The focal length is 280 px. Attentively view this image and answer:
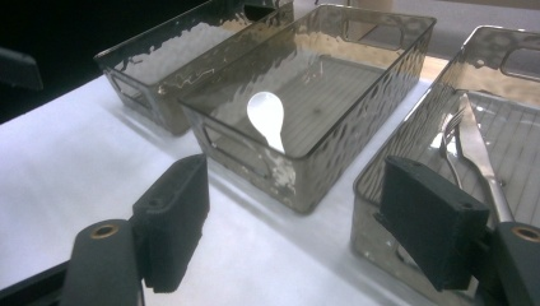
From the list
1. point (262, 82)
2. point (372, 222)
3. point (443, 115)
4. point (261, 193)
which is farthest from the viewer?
point (262, 82)

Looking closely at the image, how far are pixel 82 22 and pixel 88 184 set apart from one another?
45.2 cm

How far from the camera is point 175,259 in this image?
0.226 feet

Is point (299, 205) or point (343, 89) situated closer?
point (299, 205)

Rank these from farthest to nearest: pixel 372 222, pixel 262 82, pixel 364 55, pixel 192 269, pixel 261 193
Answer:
pixel 364 55
pixel 262 82
pixel 261 193
pixel 192 269
pixel 372 222

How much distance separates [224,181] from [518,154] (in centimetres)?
28.3

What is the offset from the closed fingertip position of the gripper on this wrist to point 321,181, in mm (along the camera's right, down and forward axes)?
(35, 17, 120)

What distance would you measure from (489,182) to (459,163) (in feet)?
0.10

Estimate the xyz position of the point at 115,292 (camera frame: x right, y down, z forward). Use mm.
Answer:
(-26, 23, 46)

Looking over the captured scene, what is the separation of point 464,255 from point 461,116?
0.943 ft

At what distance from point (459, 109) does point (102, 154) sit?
426mm

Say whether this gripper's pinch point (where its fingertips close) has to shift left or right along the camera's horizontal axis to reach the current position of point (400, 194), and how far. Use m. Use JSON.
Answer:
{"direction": "right", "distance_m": 0.033}

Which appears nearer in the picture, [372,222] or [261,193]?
[372,222]

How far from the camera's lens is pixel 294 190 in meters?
0.22

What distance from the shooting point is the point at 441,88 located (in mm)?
261

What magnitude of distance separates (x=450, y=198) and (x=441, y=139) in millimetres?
251

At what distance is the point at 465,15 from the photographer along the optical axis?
3.138 feet

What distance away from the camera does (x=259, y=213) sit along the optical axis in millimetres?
254

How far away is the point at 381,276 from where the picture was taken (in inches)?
7.98

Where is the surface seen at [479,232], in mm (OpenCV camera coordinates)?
(51, 19, 66)

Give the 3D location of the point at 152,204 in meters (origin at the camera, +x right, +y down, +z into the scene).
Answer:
(-0.028, 0.012, 0.067)

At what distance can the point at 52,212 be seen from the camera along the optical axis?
0.957ft

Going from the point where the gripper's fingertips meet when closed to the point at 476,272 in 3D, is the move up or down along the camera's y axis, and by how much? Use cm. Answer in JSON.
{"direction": "down", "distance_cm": 2.3}

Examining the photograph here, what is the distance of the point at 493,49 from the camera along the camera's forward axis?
0.948 ft

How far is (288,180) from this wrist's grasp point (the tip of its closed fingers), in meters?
0.11

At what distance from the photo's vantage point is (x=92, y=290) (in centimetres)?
4.7
